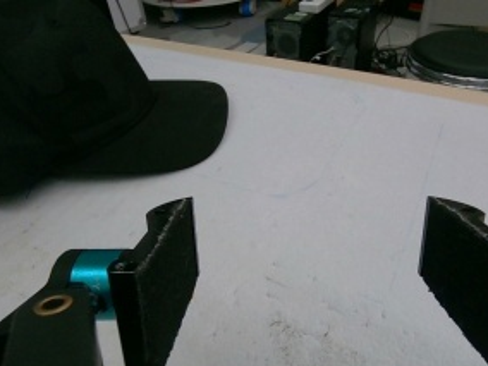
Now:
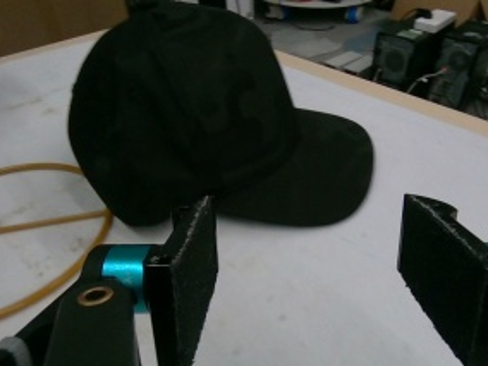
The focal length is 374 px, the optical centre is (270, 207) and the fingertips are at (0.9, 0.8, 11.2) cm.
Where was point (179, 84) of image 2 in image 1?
[2, 52]
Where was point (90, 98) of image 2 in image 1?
out of view
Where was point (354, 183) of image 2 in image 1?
[209, 127]
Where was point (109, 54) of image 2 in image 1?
out of view
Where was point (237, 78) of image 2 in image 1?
[66, 42]
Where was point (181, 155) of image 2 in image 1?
[21, 121]
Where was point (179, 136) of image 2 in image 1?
[14, 102]
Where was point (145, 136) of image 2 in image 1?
out of view
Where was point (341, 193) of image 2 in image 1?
[198, 138]
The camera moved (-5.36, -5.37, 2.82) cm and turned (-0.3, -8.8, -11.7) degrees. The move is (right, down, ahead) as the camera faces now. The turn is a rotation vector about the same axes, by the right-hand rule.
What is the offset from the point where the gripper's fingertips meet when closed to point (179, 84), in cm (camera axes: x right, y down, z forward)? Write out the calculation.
In image 1: (2, 52)
Lens distortion: small
Without the rotation = (2, 52) rotated by (0.3, 8.8, 11.7) degrees = (113, 21)
Shift in x = 113 - 179 = -66 px
Pixels from centre = 113 - 270 = -157 px
Depth = (focal length · move right - pixels from centre · move ahead) / shift = (374 · (-5.36) - (-157) · 2.82) / (-66) = (-2004.64 - (-442.74)) / (-66) = -1561.9 / (-66) = 23.7 cm
Right of the camera = (x - centre x) · depth / focal length = (179 - 270) · 23.7 / 374 = -5.8 cm
Down from the camera = (y - centre y) · depth / focal length = (84 - 207) · 23.7 / 374 = -7.8 cm
Offset = (right, down, depth) - fingertips = (-5.8, -7.8, 23.7) - (0.9, 0.8, 11.2) = (-6.7, -8.6, 12.5) cm
Would closing now pinch that exact spot? no
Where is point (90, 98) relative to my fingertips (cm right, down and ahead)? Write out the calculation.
In image 1: out of view, so can't triangulate
Estimated depth ≈ 25.1 cm
Right of the camera = (x - centre x) · depth / focal length = (90 - 270) · 25.1 / 374 = -12.1 cm
Down from the camera = (y - centre y) · depth / focal length = (98 - 207) · 25.1 / 374 = -7.3 cm
Offset = (right, down, depth) - fingertips = (-12.1, -7.3, 25.1) - (0.9, 0.8, 11.2) = (-13.0, -8.1, 13.9) cm
Would closing now pinch that exact spot? no
